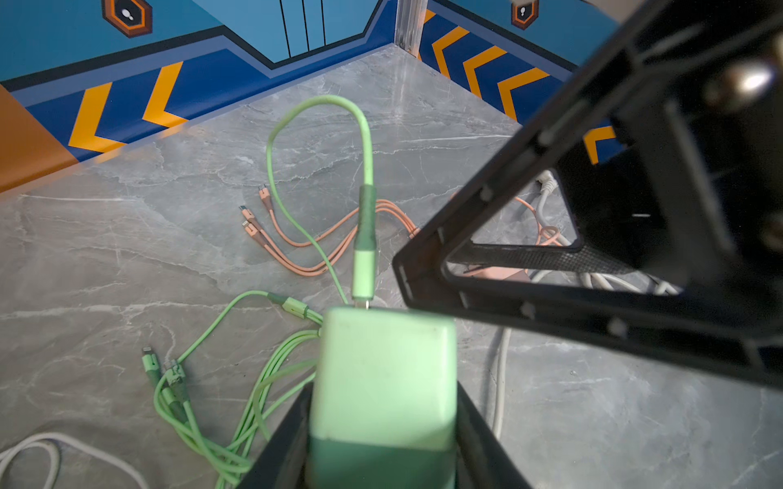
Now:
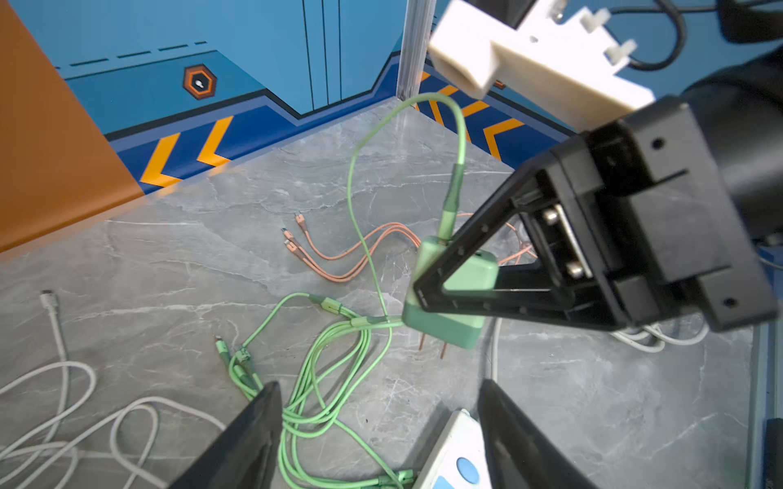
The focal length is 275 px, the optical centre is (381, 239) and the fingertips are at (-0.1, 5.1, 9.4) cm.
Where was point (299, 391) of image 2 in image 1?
[246, 422]
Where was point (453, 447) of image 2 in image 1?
out of view
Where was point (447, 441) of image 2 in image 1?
out of view
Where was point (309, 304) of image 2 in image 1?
[268, 304]
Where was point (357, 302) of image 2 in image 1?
[330, 302]
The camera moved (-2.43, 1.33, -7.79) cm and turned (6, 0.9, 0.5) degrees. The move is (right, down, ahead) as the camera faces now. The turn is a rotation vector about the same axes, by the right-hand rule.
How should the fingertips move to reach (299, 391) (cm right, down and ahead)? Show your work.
In image 1: (246, 422)
Lens distortion: small
Corrected for the turn = (246, 422) rotated by (-6, -0.9, -0.5) degrees = (231, 470)
Disparity in y = 470 − 391 = 79 px
Pixels from centre = 470 − 239 = 231 px
Depth = (focal length × move down − pixels from centre × move ahead) / disparity = (275 × 1.33 − 231 × (-7.79)) / 79 = (365.75 − (-1799.49)) / 79 = 2165.24 / 79 = 27.4 cm
Right of the camera ≈ -8.2 cm
Down from the camera ≈ 14.1 cm
From the fingertips = (right, down, depth) − fingertips = (-8.2, 14.1, 27.4) − (-0.1, 5.1, 9.4) = (-8.1, 9.0, 18.0) cm
Between the fingers? no
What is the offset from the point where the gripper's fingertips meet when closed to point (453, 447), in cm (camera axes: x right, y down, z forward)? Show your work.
In image 1: out of view, so can't triangulate
Estimated depth ≈ 23.8 cm
Right of the camera ≈ 6.3 cm
Down from the camera ≈ 16.9 cm
From the fingertips = (right, down, depth) − fingertips = (6.3, 16.9, 23.8) − (-0.1, 5.1, 9.4) = (6.4, 11.8, 14.4) cm
Between the fingers? no
